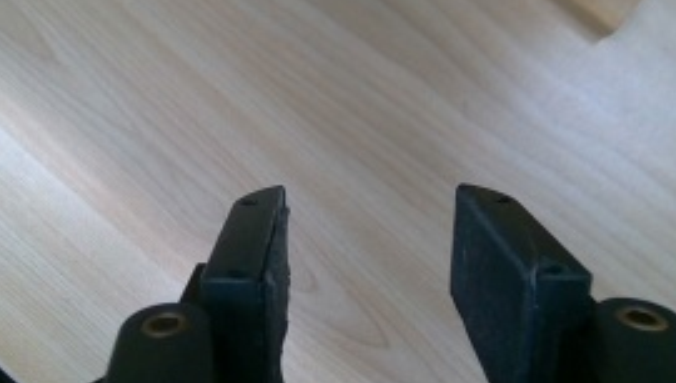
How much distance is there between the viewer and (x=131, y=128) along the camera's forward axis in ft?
0.787

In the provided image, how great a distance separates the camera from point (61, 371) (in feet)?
0.778

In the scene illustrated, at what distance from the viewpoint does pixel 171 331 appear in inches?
2.70

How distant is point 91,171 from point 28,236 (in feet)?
0.133

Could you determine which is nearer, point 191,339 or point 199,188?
point 191,339

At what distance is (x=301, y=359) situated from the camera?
0.235 m

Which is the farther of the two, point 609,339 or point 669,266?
point 669,266

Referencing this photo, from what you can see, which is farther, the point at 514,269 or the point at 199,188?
the point at 199,188

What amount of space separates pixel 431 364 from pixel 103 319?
0.145 meters

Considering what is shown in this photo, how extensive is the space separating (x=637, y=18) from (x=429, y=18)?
0.089 meters

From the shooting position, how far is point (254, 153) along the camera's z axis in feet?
0.782

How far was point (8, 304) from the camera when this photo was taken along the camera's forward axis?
239 mm

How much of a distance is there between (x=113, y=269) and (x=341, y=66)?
13.4 cm

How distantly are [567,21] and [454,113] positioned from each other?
0.063 metres

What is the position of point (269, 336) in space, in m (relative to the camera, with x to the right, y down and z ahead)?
(-0.010, 0.020, 0.075)

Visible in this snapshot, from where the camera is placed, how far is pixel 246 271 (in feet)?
0.245

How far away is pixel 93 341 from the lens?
23.7 cm

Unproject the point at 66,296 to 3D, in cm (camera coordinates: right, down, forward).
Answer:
(-12.1, 4.7, 23.8)

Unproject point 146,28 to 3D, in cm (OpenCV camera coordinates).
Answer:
(-8.6, -7.3, 24.1)

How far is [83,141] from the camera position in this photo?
9.45 inches

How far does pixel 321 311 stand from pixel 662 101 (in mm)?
172
